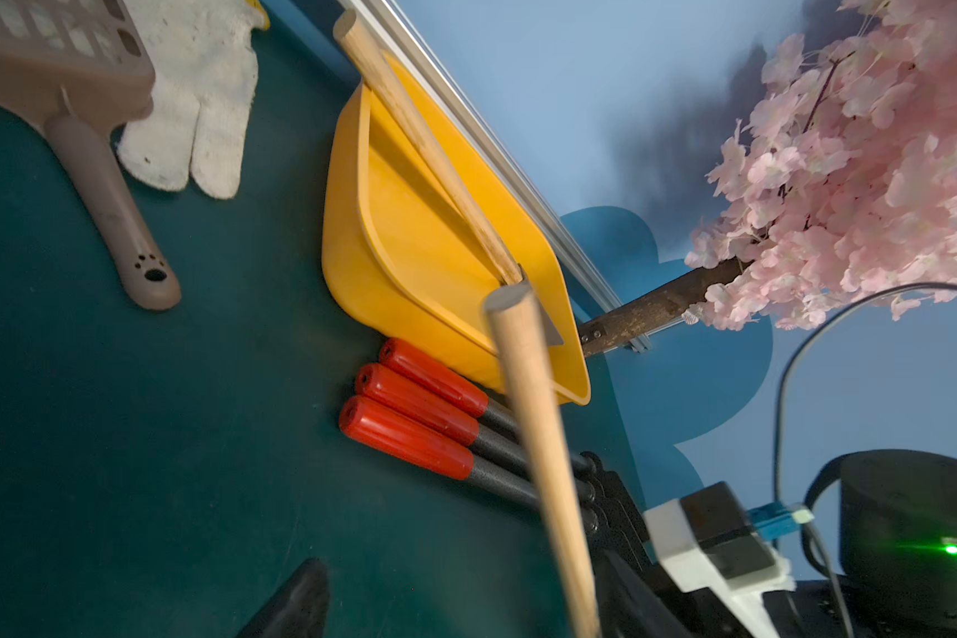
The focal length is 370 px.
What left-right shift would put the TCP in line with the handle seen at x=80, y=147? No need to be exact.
Roughly 7 inches to the left for the handle seen at x=80, y=147.
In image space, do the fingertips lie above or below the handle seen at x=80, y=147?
In the shot, the fingertips are below the handle seen at x=80, y=147.
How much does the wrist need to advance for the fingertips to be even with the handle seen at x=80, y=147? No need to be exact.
5 inches in the pointing direction.
